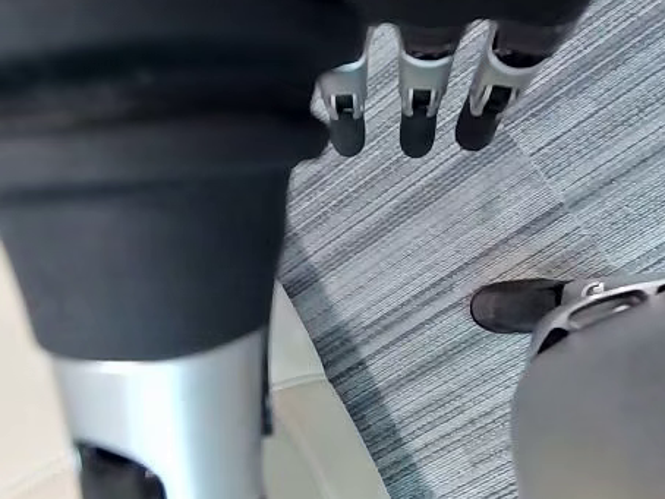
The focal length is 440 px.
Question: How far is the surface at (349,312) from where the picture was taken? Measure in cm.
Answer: Approximately 61.3 centimeters.

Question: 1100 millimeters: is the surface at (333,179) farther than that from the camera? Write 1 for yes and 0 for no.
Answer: 0

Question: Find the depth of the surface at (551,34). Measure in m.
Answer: Approximately 0.095 meters.

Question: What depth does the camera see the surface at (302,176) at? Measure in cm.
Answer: Approximately 68.3 centimeters.

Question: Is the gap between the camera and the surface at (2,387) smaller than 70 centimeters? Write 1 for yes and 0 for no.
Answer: 1

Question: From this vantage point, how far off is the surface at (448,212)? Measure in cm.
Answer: Approximately 58.4 centimeters.

